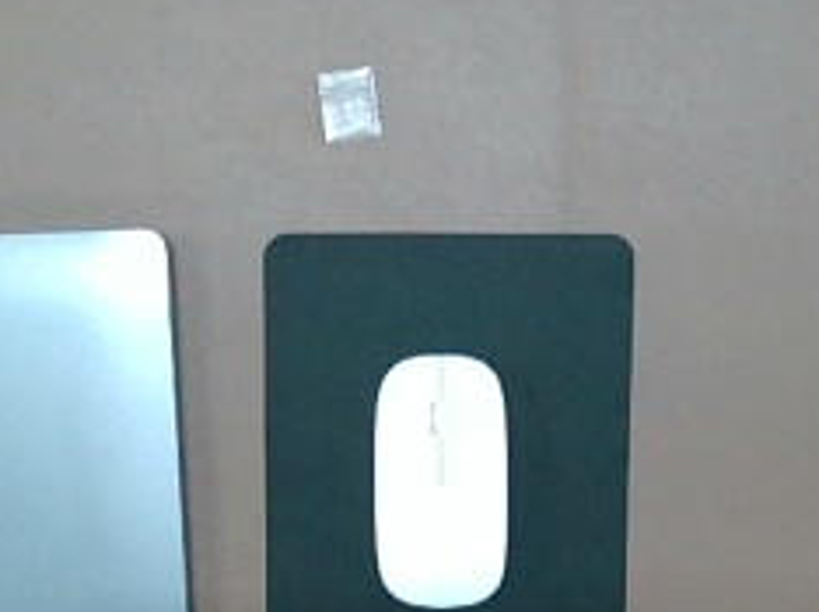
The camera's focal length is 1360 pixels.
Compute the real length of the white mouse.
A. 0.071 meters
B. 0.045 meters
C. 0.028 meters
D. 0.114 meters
D
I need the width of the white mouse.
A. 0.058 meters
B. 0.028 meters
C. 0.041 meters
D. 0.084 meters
A
